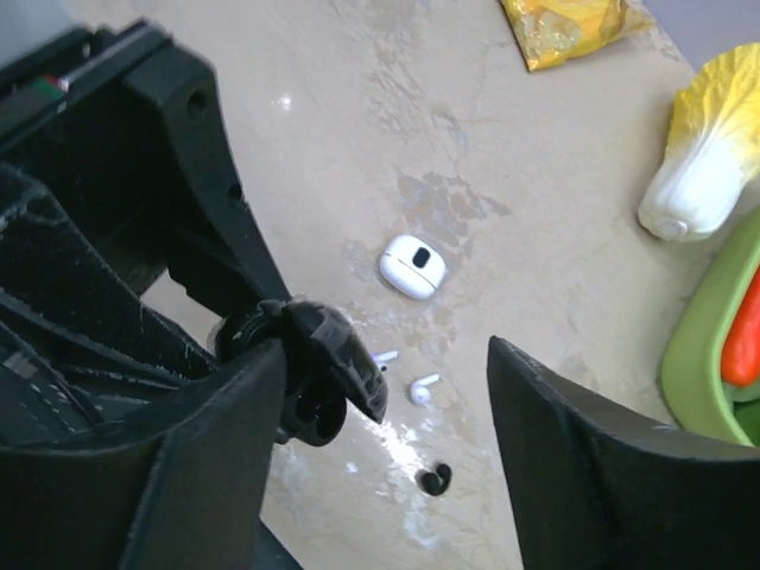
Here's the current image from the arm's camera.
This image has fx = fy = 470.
the white charging case physical width (metres): 0.053
range to the black earbud located at (434,481) (metres): 0.367
the white earbud located at (420,397) camera distance (metres): 0.375
the white charging case z-depth (metres): 0.380
